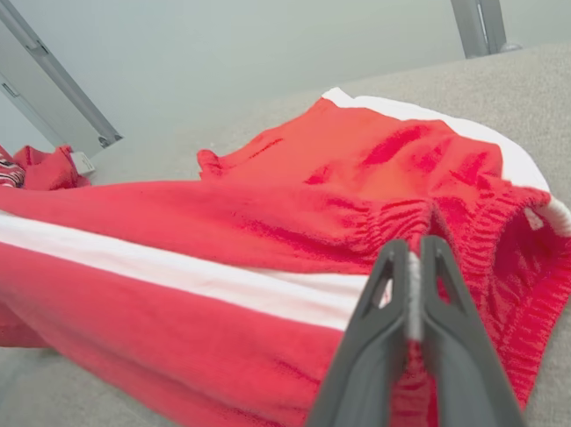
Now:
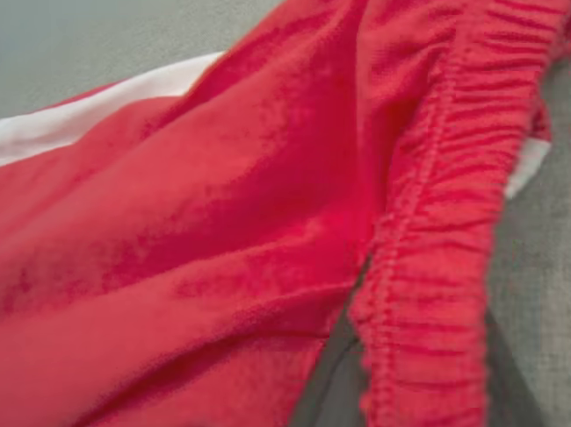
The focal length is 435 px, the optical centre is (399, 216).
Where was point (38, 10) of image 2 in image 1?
[169, 95]
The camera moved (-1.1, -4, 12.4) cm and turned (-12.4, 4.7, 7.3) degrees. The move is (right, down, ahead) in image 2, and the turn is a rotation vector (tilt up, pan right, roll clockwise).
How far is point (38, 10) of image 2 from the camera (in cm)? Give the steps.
Same point in image 1: (169, 95)
Lens distortion: too large to triangulate
Depth by eye ≈ 73.6 cm
